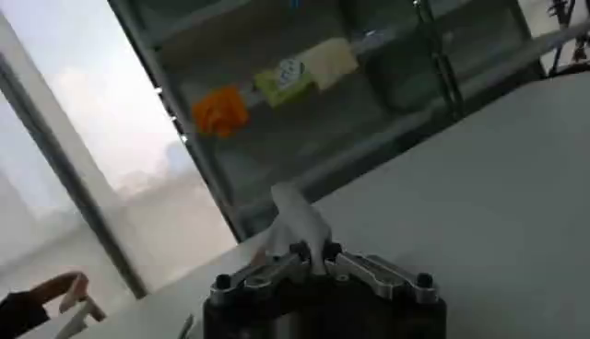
What is the distance between the camera and the point at (265, 146)? Roughly 150cm from the viewpoint.
Estimate how far from the lens the point at (104, 315) is. That's 136cm.
What's the depth to the point at (321, 38)? Somewhere near 154cm.
What's the 3D distance the point at (141, 146) to the point at (348, 89)? Estimated: 112cm.
Along the viewing direction, how far away is the point at (191, 169)? About 164cm from the camera.
What distance separates the point at (348, 89) from the camera? That's 157cm.
